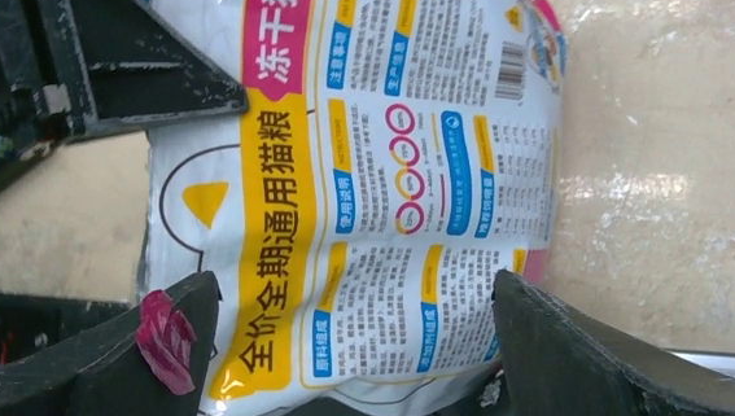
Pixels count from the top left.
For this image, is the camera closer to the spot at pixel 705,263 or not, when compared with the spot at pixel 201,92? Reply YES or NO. NO.
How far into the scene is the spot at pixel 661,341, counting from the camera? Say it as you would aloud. Forty-three centimetres.
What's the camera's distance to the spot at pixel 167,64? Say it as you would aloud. Twenty-three centimetres.
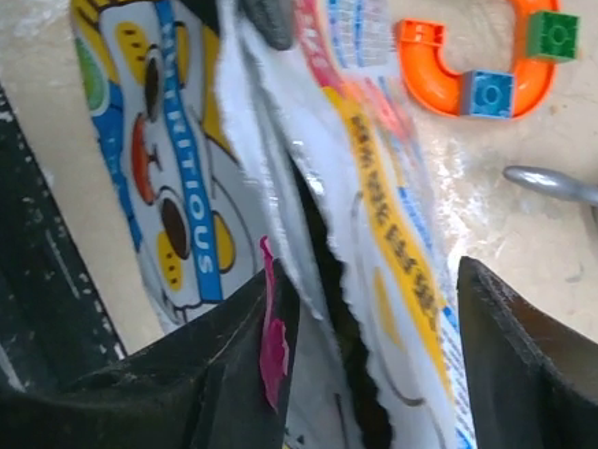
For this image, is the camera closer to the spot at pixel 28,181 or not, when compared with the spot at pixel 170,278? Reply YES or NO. NO.
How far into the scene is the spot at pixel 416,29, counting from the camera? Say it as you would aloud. Forty centimetres.
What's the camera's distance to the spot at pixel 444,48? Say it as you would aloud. Forty-two centimetres.
